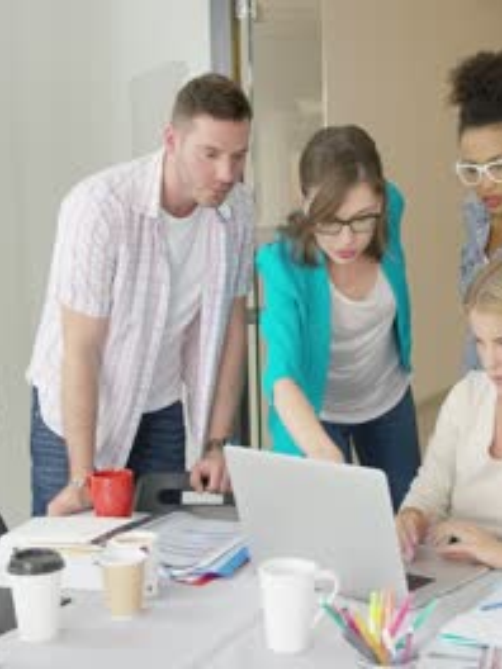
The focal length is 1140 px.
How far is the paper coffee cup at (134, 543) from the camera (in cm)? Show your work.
Edge pixels: (146, 530), (146, 598)
True span across the line of sight ≈ 9.9 cm
Span in pixels = 598 - 530 = 68 px
Distance = focal length × true span / span in pixels = 1140 × 9.9 / 68 = 166.0 cm
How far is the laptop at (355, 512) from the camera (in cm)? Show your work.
Edge pixels: (239, 525), (484, 568)
True span across the line of sight ≈ 35.7 cm
Span in pixels = √((484 - 239)² + (568 - 525)²) = 249 px
Distance = focal length × true span / span in pixels = 1140 × 35.7 / 249 = 163.4 cm
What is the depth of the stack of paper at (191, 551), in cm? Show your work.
Edge pixels: (157, 547), (247, 548)
True span across the line of sight ≈ 15.1 cm
Span in pixels = √((247 - 157)² + (548 - 547)²) = 90 px
Distance = focal length × true span / span in pixels = 1140 × 15.1 / 90 = 191.3 cm
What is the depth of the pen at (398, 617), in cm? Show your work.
Edge pixels: (405, 596), (397, 633)
True span across the line of sight ≈ 4.6 cm
Span in pixels = √((405 - 397)² + (633 - 596)²) = 38 px
Distance = focal length × true span / span in pixels = 1140 × 4.6 / 38 = 138.0 cm
